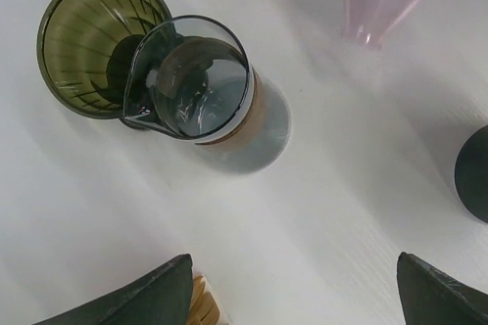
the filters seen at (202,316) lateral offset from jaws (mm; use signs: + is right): -78
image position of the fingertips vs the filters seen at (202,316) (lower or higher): higher
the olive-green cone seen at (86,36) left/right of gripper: left
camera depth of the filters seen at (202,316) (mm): 317
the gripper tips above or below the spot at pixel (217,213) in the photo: below
